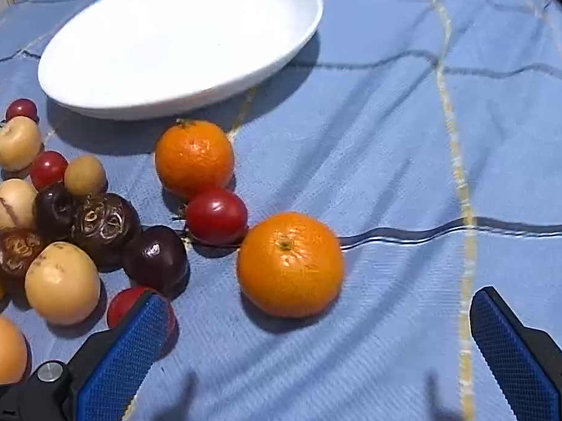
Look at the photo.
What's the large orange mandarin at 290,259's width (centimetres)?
about 4.5 cm
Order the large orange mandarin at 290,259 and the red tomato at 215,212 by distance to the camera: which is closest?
the large orange mandarin
